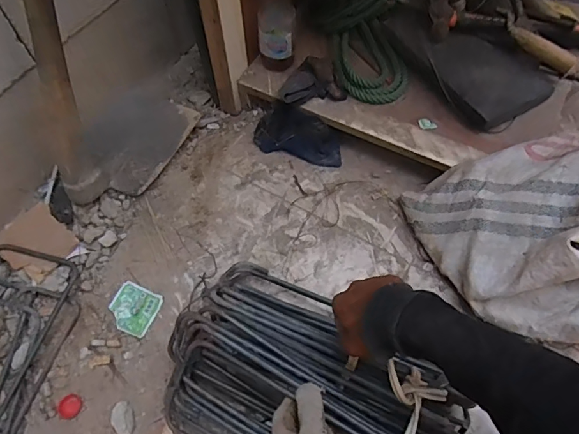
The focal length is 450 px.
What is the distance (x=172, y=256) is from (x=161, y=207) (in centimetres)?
9.9

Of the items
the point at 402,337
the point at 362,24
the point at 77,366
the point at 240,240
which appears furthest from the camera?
the point at 362,24

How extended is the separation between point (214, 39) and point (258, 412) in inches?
23.10

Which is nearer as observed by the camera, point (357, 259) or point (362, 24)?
point (357, 259)

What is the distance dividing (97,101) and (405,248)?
61.6 cm

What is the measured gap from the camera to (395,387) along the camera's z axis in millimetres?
443

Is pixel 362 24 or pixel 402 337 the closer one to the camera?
pixel 402 337

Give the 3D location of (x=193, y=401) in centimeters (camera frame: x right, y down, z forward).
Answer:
(-12.5, 24.0, 58.3)

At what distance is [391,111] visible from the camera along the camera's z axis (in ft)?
2.649

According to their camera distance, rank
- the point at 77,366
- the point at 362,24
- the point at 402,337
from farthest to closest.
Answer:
1. the point at 362,24
2. the point at 77,366
3. the point at 402,337

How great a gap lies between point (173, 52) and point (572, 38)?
796mm

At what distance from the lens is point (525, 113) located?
0.790 m

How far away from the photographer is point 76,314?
27.45 inches

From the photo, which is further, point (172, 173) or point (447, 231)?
point (172, 173)

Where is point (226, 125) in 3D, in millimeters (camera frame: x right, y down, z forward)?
(-126, -183, 894)

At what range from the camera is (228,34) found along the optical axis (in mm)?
752

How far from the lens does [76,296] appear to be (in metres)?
0.708

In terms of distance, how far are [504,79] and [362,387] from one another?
59.0cm

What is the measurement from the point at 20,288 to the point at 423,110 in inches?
28.99

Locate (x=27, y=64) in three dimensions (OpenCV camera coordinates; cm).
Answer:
(-39.4, -22.9, 67.2)

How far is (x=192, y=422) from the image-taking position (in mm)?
578

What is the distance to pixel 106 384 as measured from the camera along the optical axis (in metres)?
0.647

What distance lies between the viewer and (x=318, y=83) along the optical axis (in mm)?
810
